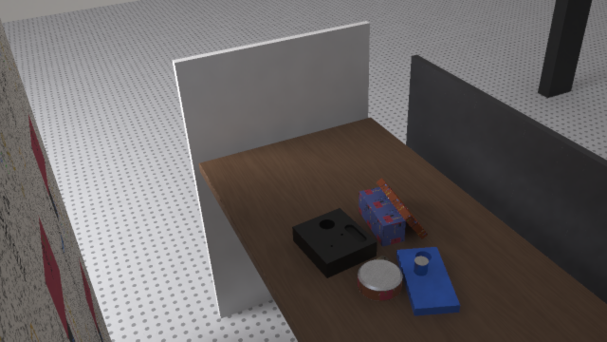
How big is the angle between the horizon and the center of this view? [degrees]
33 degrees
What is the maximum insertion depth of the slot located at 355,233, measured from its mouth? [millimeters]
7 mm
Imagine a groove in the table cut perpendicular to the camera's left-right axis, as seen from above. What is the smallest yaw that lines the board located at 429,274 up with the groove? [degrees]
2 degrees
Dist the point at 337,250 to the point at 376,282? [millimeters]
113 mm
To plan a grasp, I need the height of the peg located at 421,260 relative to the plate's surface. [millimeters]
27 mm
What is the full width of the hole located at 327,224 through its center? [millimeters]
34 mm
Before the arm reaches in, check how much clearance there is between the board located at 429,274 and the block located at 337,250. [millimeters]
40 mm
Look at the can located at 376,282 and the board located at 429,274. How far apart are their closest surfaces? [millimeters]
7 mm
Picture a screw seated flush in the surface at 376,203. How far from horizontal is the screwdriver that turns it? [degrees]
89 degrees
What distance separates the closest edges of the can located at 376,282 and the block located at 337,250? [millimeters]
32 mm
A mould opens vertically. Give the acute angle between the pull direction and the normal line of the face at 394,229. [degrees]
89 degrees
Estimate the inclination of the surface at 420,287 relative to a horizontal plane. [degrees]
0 degrees
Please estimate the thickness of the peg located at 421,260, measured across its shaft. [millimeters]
26 mm
